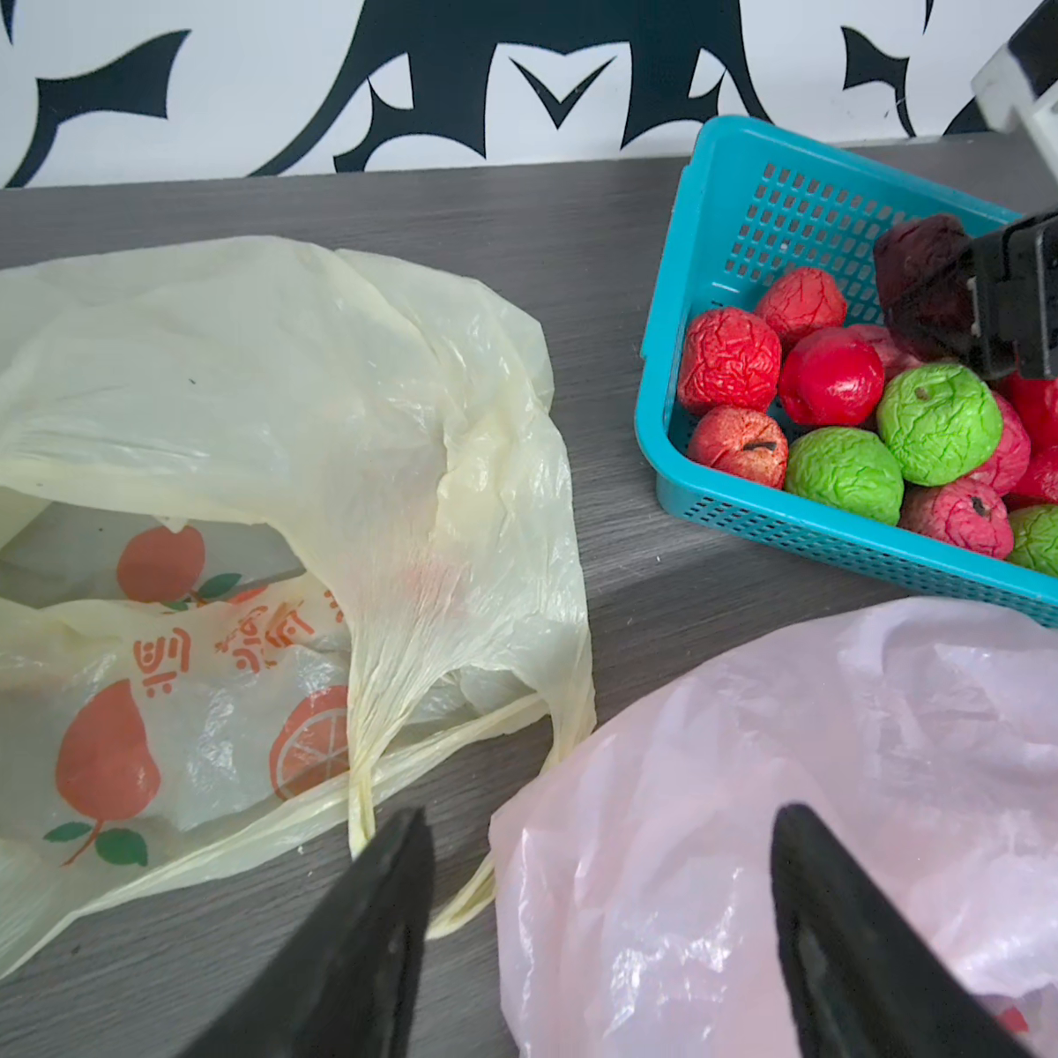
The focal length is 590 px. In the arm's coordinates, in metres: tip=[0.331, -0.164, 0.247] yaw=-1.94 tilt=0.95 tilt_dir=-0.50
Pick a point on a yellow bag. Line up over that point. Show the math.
Yellow bag: at (234, 366)
Where the gripper would land: (516, 841)
Error right in the picture: about -0.124 m
Error up in the picture: about 0.157 m
Picture right, in the arm's axes = (cos(yaw), sin(yaw)) = (cos(-1.94), sin(-1.94)) = (-0.361, -0.933)
Picture up, in the arm's axes = (-sin(yaw), cos(yaw)) = (0.933, -0.361)
Move = error right * picture right + error up * picture up = -0.124 * (-0.361, -0.933) + 0.157 * (0.933, -0.361) = (0.191, 0.059) m
Target = tip + move = (0.331, -0.164) + (0.191, 0.059) = (0.522, -0.105) m
Distance to move = sqrt(0.191^2 + 0.059^2) = 0.200 m
Lined up before the move (within 0.02 m)? 0.200 >= 0.02, so no
